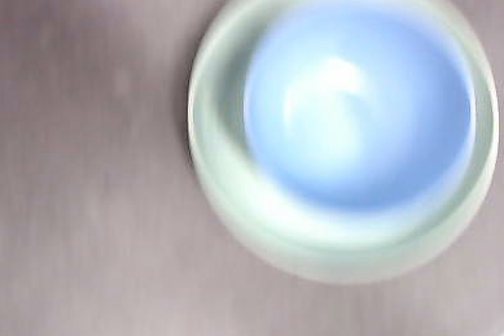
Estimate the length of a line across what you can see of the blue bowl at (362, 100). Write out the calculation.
Physical size ≈ 13.6 cm
Edges: (245, 90), (474, 121)
Size in pixels = √((474 − 245)² + (121 − 90)²) = 231 px
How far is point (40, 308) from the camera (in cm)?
37.4
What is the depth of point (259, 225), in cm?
38.2
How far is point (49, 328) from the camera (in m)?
0.374
